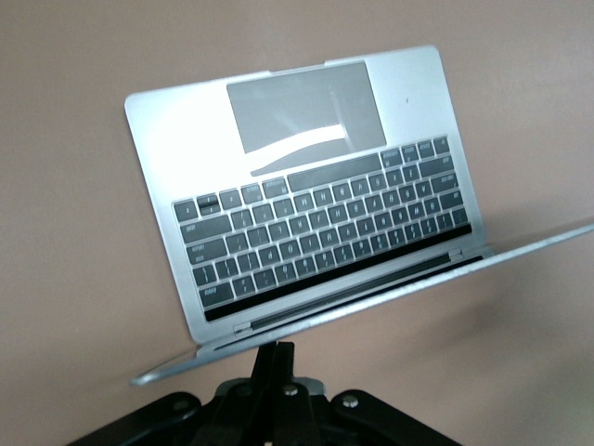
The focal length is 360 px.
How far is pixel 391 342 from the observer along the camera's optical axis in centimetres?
35.1

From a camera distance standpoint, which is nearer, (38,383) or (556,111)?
(38,383)

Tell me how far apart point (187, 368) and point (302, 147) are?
21.5cm

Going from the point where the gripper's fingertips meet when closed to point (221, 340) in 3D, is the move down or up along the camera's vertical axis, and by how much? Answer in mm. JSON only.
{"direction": "down", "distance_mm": 35}

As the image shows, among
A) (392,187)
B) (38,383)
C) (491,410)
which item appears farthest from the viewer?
(491,410)

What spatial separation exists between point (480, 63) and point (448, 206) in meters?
0.162

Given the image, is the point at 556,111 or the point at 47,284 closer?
the point at 47,284

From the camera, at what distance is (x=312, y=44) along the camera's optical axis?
1.106ft

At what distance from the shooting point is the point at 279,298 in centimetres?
32.0

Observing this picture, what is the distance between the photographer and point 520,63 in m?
0.398

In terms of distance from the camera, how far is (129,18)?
297 millimetres

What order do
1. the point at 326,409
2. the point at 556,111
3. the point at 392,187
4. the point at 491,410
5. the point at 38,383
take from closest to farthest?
the point at 326,409
the point at 38,383
the point at 392,187
the point at 491,410
the point at 556,111

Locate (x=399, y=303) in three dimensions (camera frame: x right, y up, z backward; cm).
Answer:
(9.8, -7.5, -35.4)

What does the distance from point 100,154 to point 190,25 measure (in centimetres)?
13.5

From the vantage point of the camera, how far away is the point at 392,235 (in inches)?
13.81

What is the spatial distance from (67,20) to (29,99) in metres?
0.071

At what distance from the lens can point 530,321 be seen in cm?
39.5

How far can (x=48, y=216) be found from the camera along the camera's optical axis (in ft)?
0.916

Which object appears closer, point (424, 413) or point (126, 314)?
point (126, 314)

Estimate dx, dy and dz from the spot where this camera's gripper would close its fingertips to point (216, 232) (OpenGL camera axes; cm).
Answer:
(-6.0, 5.7, -14.2)

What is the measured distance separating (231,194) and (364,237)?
0.427 feet

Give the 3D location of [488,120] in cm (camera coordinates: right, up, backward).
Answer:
(20.4, 11.5, -38.5)

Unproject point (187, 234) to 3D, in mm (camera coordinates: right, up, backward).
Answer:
(-93, -6, -300)

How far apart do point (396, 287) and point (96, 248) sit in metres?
0.268

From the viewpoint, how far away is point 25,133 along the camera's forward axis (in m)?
0.276

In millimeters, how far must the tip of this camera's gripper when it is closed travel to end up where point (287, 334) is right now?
150

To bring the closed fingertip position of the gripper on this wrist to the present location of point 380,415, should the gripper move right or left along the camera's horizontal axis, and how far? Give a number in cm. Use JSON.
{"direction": "right", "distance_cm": 3.3}
